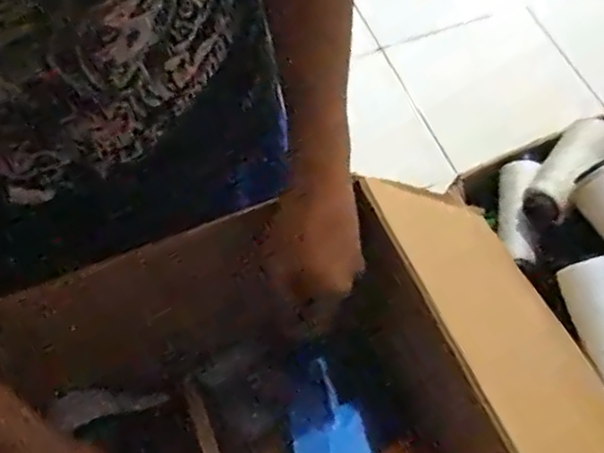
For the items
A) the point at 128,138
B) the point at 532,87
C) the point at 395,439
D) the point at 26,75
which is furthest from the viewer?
the point at 532,87

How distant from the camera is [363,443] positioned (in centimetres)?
54.9

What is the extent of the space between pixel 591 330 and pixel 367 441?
205 millimetres

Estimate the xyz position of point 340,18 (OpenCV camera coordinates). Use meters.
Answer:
(0.023, -0.126, 0.407)

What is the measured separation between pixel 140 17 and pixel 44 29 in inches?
1.55

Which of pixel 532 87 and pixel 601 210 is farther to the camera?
pixel 532 87

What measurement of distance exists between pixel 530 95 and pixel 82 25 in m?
1.414

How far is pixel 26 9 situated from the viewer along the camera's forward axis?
242mm

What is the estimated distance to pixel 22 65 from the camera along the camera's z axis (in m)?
0.261

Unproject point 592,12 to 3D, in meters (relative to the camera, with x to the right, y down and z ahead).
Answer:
(0.694, -0.510, 1.586)

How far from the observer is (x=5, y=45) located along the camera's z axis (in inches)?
9.85

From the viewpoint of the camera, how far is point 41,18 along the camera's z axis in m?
0.248

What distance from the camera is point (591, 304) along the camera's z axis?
546 mm

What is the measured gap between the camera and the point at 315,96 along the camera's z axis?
1.405 ft

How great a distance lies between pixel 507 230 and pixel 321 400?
231 mm

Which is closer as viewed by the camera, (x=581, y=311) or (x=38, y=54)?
(x=38, y=54)

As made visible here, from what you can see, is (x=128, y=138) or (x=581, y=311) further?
(x=581, y=311)

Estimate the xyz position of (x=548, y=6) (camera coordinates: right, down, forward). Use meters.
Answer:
(0.609, -0.543, 1.643)

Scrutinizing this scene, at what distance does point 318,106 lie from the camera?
429 millimetres

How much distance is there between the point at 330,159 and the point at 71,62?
0.658 feet

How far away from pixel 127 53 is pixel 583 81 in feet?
4.785

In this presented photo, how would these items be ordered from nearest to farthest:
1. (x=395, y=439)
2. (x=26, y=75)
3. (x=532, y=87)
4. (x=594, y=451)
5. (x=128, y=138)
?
1. (x=26, y=75)
2. (x=128, y=138)
3. (x=594, y=451)
4. (x=395, y=439)
5. (x=532, y=87)

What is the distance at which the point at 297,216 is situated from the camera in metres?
0.455
